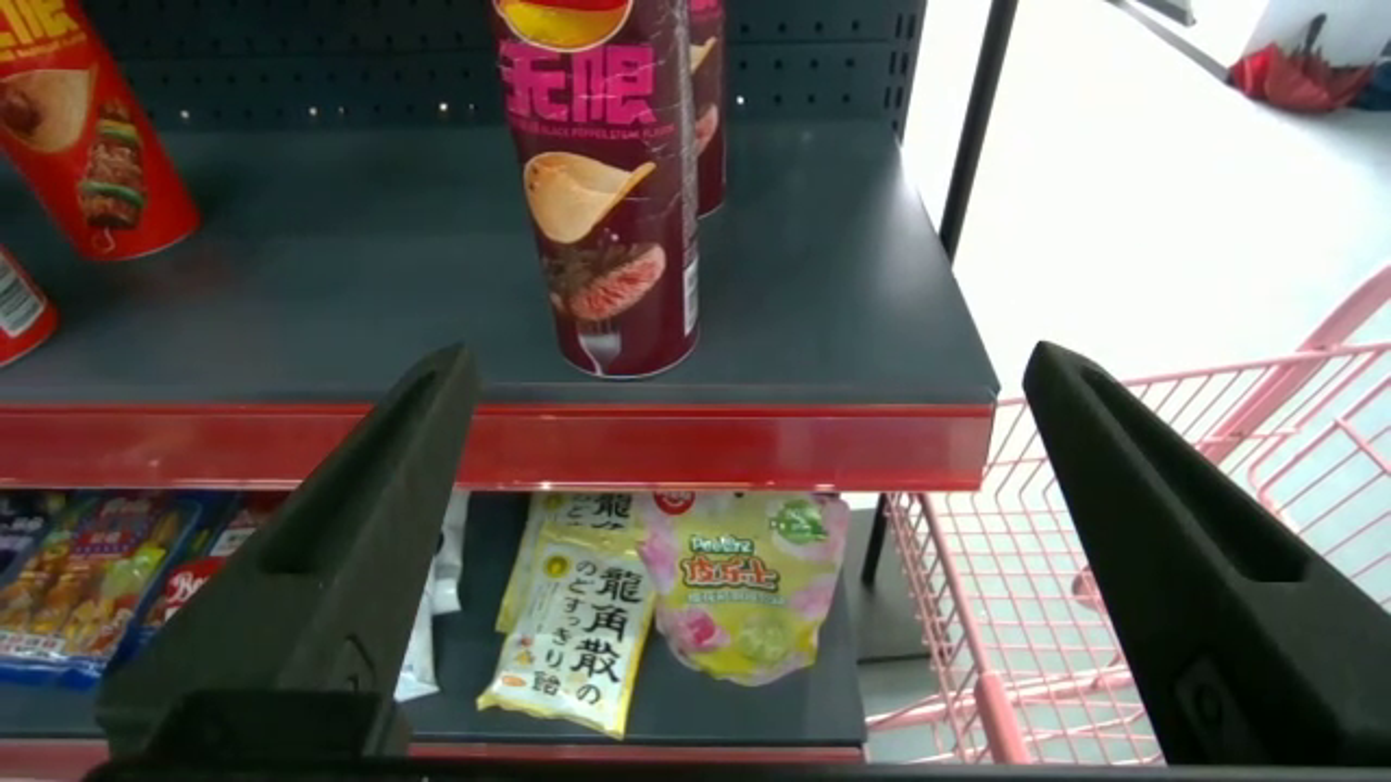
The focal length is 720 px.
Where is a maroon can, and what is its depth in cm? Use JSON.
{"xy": [592, 53], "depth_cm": 22.2}
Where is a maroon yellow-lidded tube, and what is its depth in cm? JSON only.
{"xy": [79, 142], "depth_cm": 36.9}
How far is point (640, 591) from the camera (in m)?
0.682
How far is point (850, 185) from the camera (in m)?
0.445
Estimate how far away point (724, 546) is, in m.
0.564
